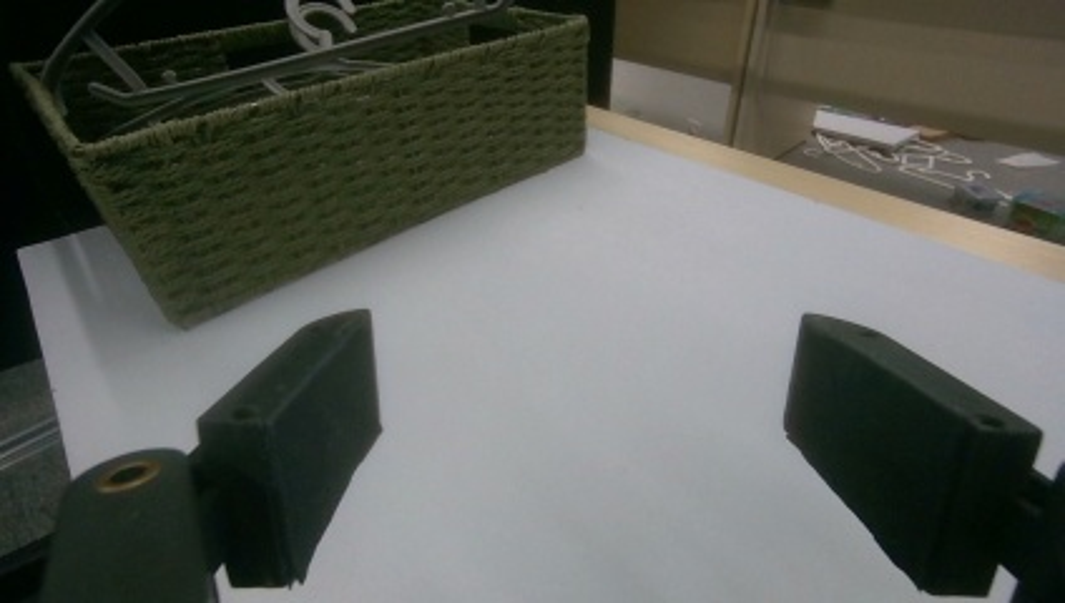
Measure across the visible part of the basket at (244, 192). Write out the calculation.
Actual span ≈ 37.9 cm
Edge pixels: (90, 195), (584, 141)
Span in the image = √((584 − 90)² + (195 − 141)²) = 497 px
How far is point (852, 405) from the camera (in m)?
0.083
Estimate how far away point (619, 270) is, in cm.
37.5
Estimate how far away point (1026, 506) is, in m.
0.065
